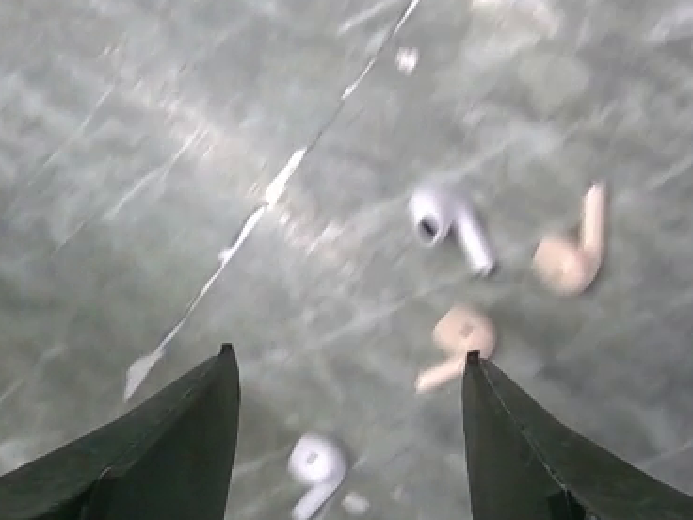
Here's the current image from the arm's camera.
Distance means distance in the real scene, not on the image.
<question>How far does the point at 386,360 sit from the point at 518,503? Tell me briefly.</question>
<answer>Roughly 0.147 meters.</answer>
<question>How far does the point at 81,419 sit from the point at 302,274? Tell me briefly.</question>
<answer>Roughly 0.103 meters.</answer>
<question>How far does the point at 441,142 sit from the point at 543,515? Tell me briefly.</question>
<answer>Roughly 0.158 meters.</answer>
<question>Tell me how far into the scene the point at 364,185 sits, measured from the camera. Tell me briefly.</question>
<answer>0.230 meters or so.</answer>
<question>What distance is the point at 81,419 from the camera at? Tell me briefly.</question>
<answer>About 0.271 meters.</answer>
